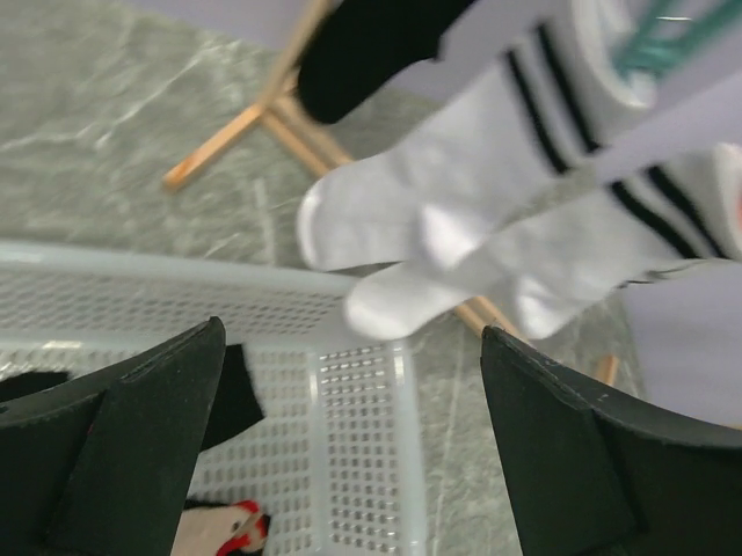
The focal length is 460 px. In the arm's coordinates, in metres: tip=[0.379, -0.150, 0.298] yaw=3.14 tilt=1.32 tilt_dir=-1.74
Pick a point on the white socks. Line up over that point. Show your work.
White socks: at (441, 231)
Going straight down, the gripper lands at: (180, 409)
Offset right in the image ≈ 0.093 m
Offset up in the image ≈ 0.092 m
Image right, in the arm's axes = (cos(yaw), sin(yaw)) = (cos(3.14), sin(3.14)) = (-1.000, 0.002)
Image up, in the arm's axes = (-sin(yaw), cos(yaw)) = (-0.002, -1.000)
Move = offset right × image right + offset up × image up = 0.093 × (-1.000, 0.002) + 0.092 × (-0.002, -1.000) = (-0.093, -0.092) m
New position = tip + move = (0.379, -0.150) + (-0.093, -0.092) = (0.286, -0.242) m
Distance to move = √((-0.093)² + (-0.092)²) = 0.131 m
Lined up already (within 0.02 m)? 0.131 ≥ 0.02, so no
